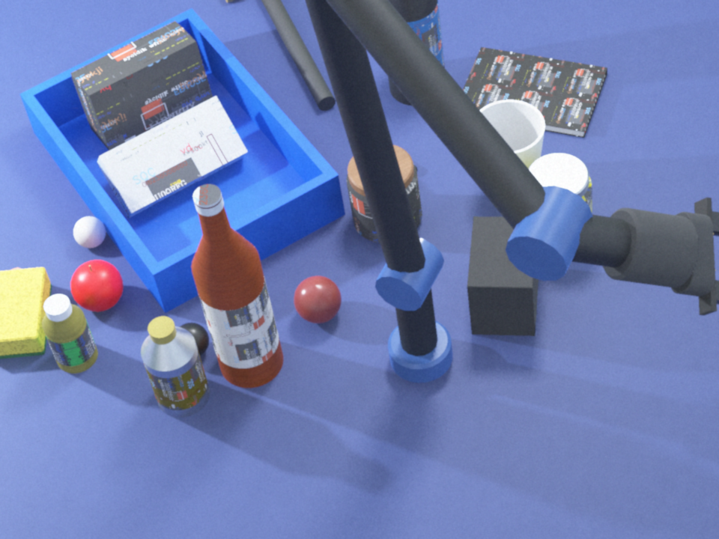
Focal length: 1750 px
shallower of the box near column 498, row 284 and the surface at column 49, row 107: box near column 498, row 284
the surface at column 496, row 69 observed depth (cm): 232
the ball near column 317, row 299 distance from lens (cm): 206
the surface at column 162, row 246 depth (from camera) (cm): 220
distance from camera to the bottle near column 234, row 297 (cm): 192
